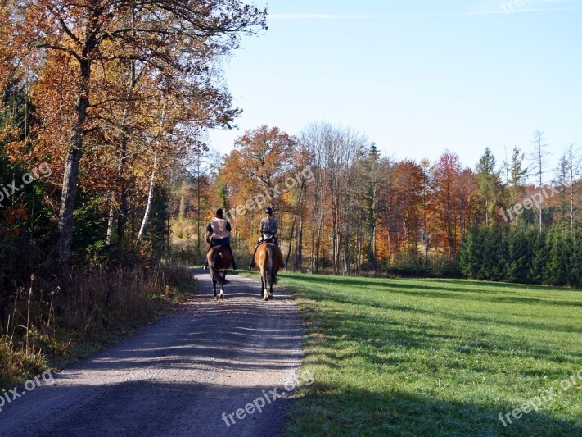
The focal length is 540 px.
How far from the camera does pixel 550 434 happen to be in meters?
6.86

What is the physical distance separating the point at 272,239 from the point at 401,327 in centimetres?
572

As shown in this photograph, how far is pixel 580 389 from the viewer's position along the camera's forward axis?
32.8ft

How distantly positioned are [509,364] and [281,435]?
7.25 meters

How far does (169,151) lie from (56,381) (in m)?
11.7

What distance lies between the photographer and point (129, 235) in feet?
81.8

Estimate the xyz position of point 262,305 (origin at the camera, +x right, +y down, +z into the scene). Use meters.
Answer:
(-0.93, 2.82, 17.48)

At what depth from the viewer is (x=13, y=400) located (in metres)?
7.35

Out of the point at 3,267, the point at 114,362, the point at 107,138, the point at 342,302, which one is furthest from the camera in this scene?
the point at 342,302

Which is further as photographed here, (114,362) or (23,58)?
(23,58)

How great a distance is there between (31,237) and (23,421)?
9.06 metres

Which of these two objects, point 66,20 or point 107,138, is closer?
point 66,20

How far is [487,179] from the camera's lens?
259 feet

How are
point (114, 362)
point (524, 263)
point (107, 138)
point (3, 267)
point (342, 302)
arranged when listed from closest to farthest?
point (114, 362) < point (3, 267) < point (107, 138) < point (342, 302) < point (524, 263)

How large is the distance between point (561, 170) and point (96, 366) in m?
79.2

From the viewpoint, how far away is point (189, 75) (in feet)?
50.2

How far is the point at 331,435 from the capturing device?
6.24 meters

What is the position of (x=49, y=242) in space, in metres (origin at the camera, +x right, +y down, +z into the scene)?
(-7.14, 0.70, 15.86)

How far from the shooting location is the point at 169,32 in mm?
14264

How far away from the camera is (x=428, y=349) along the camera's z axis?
12040 millimetres

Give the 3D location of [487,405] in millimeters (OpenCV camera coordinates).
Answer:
(2849, 2707, 7812)

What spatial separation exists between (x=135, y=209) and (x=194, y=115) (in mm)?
11313

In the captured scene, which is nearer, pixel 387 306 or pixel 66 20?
pixel 66 20
